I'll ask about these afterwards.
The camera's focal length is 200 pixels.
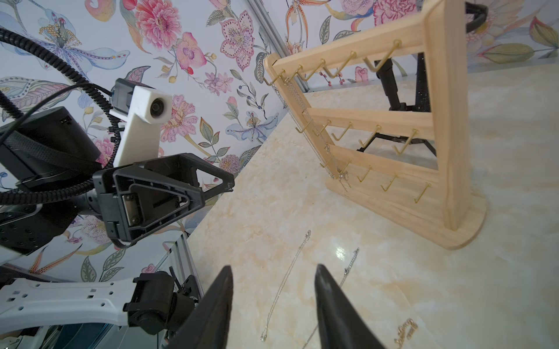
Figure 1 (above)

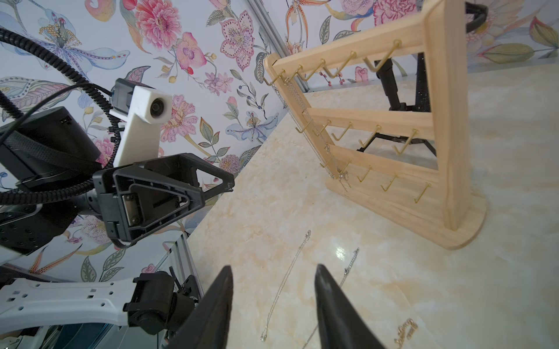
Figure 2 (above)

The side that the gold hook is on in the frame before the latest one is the right.
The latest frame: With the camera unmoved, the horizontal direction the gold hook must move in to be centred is left.
